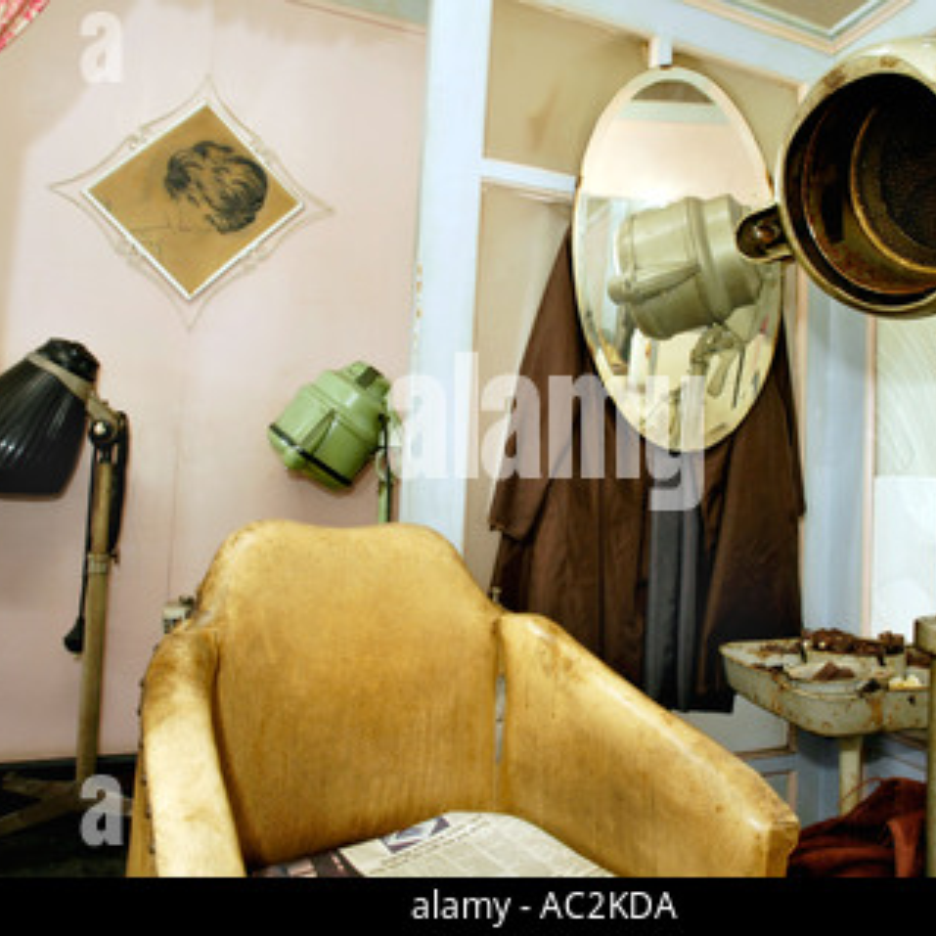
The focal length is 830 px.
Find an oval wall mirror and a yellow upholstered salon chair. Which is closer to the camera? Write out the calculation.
Oval wall mirror: at (676, 259), depth ≈ 128.7 cm
Yellow upholstered salon chair: at (412, 723), depth ≈ 91.0 cm
Comparison: 91.0 < 128.7
Closer to the camera: yellow upholstered salon chair
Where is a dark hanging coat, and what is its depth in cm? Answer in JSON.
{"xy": [614, 520], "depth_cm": 131.5}
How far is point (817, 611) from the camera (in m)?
1.52
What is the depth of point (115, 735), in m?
1.85
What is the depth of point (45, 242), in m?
1.85
